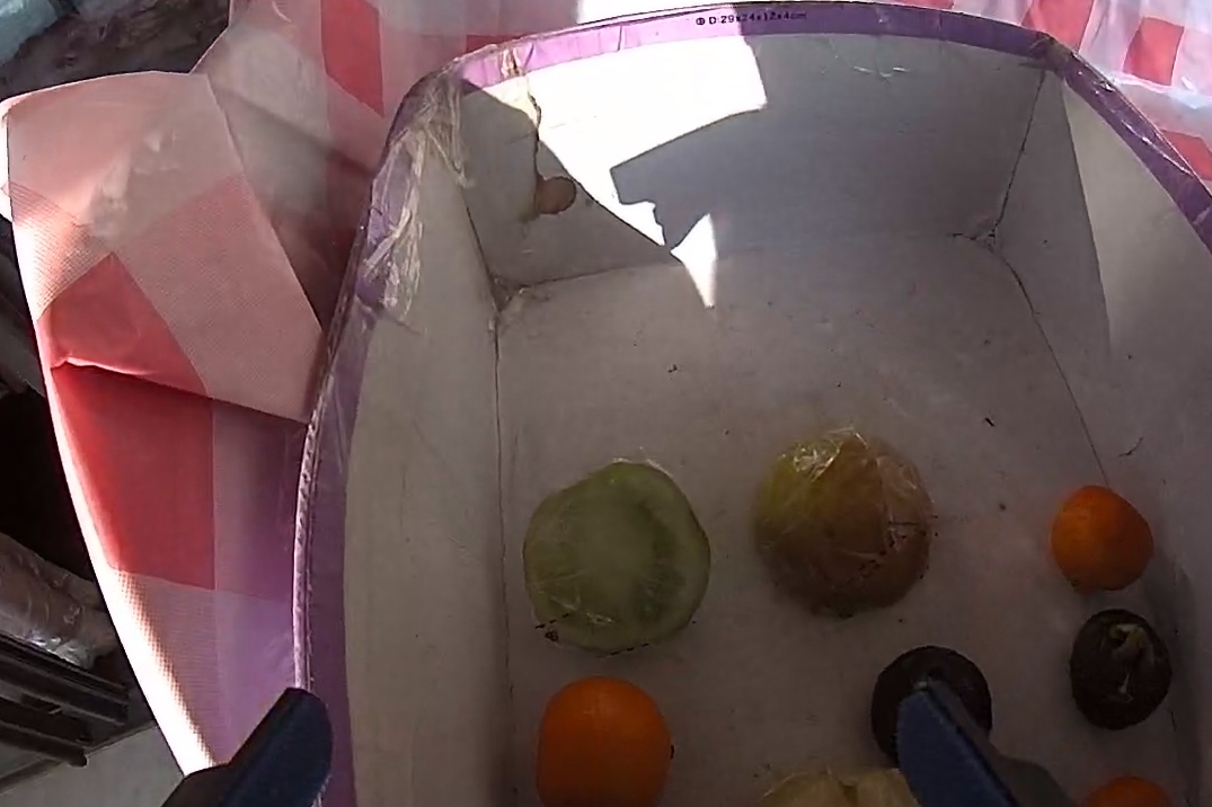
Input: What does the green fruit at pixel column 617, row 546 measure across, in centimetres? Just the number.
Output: 5.6
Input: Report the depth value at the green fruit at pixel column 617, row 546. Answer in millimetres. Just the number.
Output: 207
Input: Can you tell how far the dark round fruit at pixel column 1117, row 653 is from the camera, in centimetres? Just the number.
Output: 18.2
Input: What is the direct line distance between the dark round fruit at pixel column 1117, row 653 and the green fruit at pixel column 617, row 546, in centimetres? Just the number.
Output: 17.1
